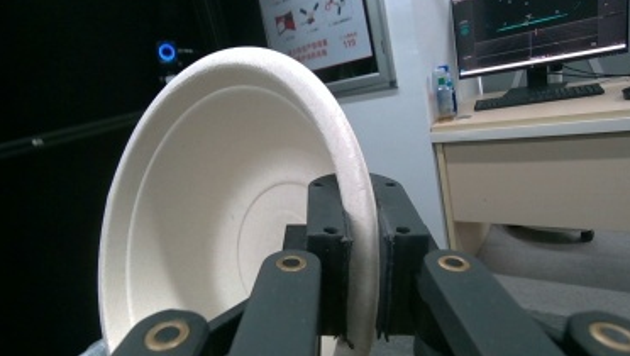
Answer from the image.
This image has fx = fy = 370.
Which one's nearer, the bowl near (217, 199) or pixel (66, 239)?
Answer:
bowl near (217, 199)
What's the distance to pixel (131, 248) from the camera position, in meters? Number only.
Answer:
0.187
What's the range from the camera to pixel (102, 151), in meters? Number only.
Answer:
1.252
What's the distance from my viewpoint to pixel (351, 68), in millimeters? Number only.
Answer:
1503
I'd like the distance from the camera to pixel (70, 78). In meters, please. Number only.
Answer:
1.160
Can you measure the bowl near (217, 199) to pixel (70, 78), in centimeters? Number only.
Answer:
124.4
